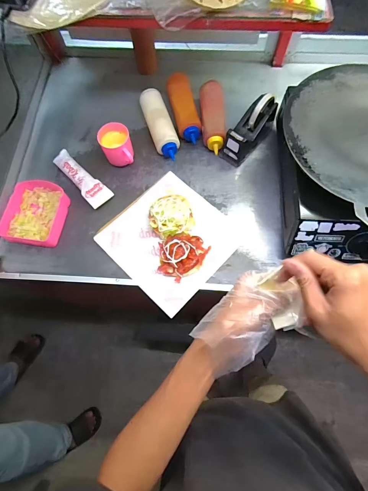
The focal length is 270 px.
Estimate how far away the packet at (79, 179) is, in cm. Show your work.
Endpoints: (57, 154), (105, 202)
Physical span ≈ 16.8 cm
Span in the image = sqrt((105 - 57)^2 + (202 - 154)^2) = 68 px
Depth = focal length * physical span / span in the image = 270 * 16.8 / 68 = 66.7 cm
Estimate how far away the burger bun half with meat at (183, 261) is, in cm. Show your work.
Endpoints: (159, 249), (210, 248)
Physical span ≈ 11.3 cm
Span in the image = sqrt((210 - 159)^2 + (249 - 248)^2) = 51 px
Depth = focal length * physical span / span in the image = 270 * 11.3 / 51 = 59.8 cm
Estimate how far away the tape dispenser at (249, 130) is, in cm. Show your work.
Endpoints: (274, 96), (220, 156)
Physical span ≈ 19.9 cm
Span in the image = sqrt((274 - 220)^2 + (156 - 96)^2) = 81 px
Depth = focal length * physical span / span in the image = 270 * 19.9 / 81 = 66.3 cm
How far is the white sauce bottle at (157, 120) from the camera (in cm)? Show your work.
Endpoints: (146, 89), (173, 160)
Physical span ≈ 19.7 cm
Span in the image = sqrt((173 - 146)^2 + (160 - 89)^2) = 76 px
Depth = focal length * physical span / span in the image = 270 * 19.7 / 76 = 70.0 cm
